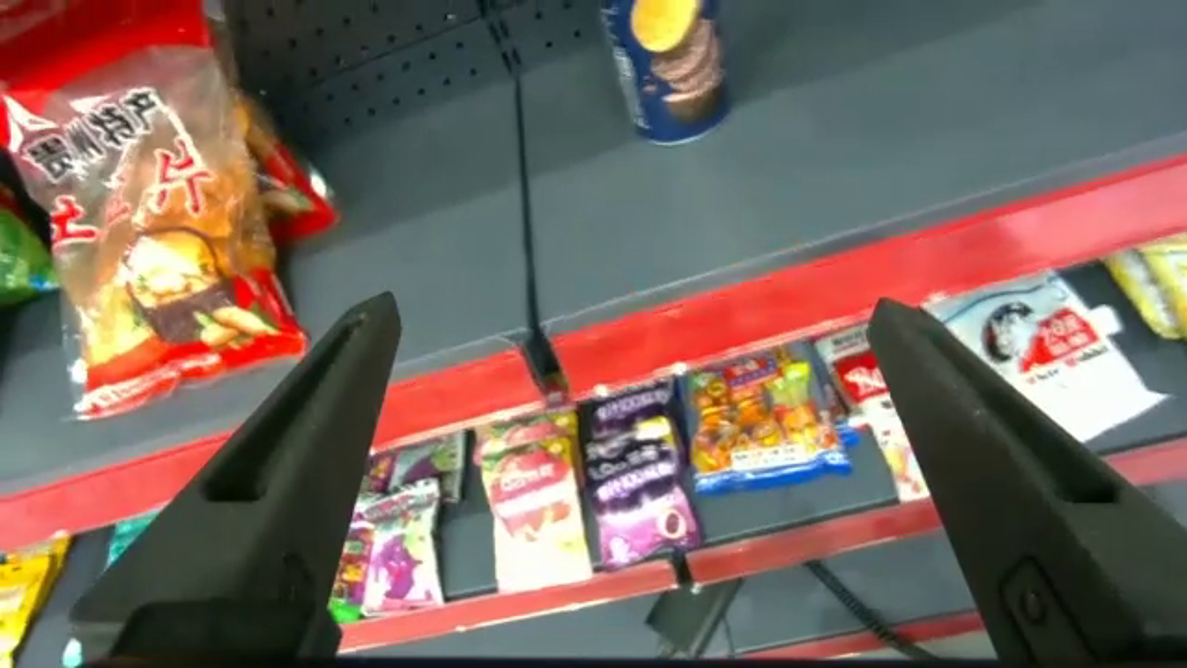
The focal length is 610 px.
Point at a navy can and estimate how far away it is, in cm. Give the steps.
Location: (661, 30)
Endpoints: (620, 74), (721, 62)
Apparent size = √((721 − 620)² + (74 − 62)²) = 102 px
Actual size ≈ 6.0 cm
Depth = focal length × actual size ÷ apparent size = 610 × 6.0 ÷ 102 = 35.9 cm
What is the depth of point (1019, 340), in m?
0.627
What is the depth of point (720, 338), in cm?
32.7
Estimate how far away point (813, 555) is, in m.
0.650
